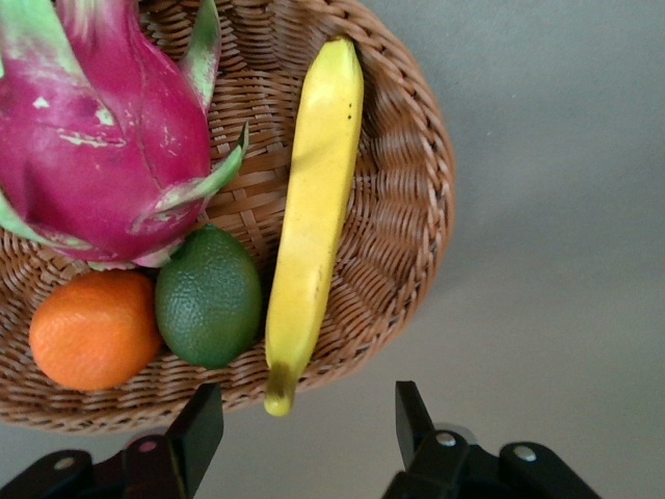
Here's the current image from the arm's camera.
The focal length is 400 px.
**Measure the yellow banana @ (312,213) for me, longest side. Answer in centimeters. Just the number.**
18.9

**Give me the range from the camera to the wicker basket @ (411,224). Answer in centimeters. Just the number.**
23.4

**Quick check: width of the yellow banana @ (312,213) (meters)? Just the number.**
0.034

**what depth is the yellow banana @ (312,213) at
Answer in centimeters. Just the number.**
22.6

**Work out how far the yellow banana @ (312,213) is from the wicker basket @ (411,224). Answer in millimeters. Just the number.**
58

